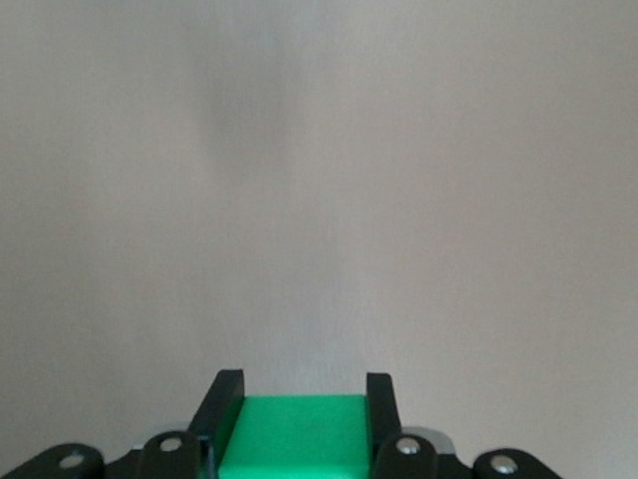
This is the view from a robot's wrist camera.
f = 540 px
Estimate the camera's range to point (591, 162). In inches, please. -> From the viewpoint of this photo, point (591, 162) is 11.6 inches away.
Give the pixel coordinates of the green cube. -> (295, 465)
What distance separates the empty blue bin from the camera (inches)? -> This photo doesn't show any empty blue bin.
